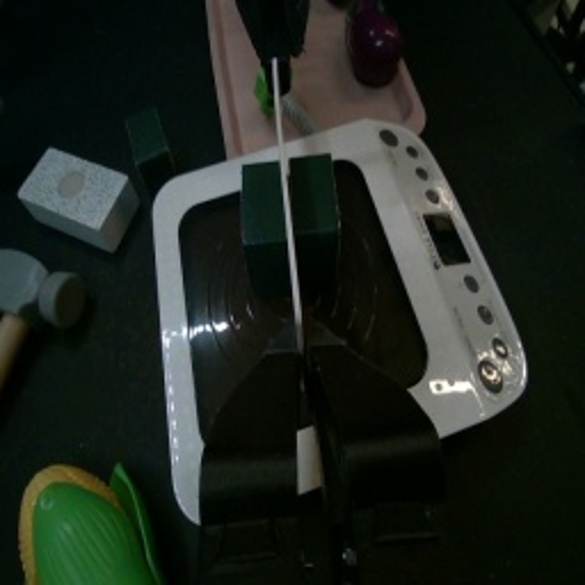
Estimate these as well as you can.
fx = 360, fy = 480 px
Q: how about the spot at x=135, y=241, is it farther than 49cm from the camera
1: Yes
2: No
A: 2: No
Q: Tell me the distance from the camera to the spot at x=455, y=483.
1: 6cm
2: 10cm
3: 34cm
4: 19cm
A: 4: 19cm
Q: is the camera less than 70cm away from the spot at x=487, y=69
1: No
2: Yes
A: 2: Yes
Q: Which object has the greater depth, the spot at x=451, y=371 or the spot at x=23, y=302?
1: the spot at x=23, y=302
2: the spot at x=451, y=371
A: 1: the spot at x=23, y=302
Q: Tell me if the spot at x=478, y=140 is farther away than the spot at x=501, y=371.
1: No
2: Yes
A: 2: Yes
Q: Measure the spot at x=23, y=302 to the spot at x=478, y=140, straight line.
1: 56cm
2: 33cm
3: 163cm
4: 96cm
A: 2: 33cm
